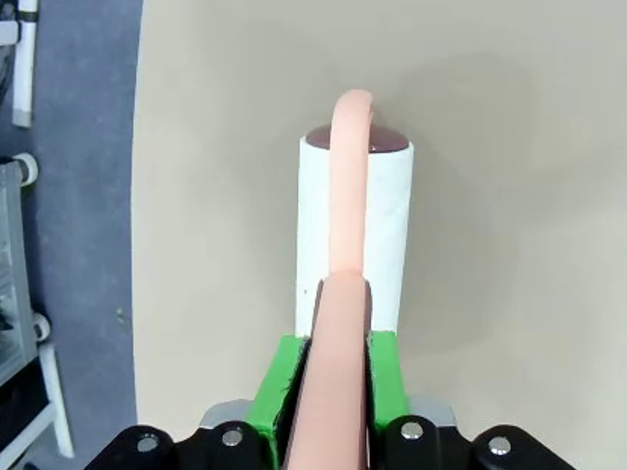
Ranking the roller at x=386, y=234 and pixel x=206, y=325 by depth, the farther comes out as pixel x=206, y=325.
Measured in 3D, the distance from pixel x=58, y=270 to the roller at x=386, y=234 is 149.7 centimetres.
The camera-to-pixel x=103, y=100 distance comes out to 126.4 centimetres.
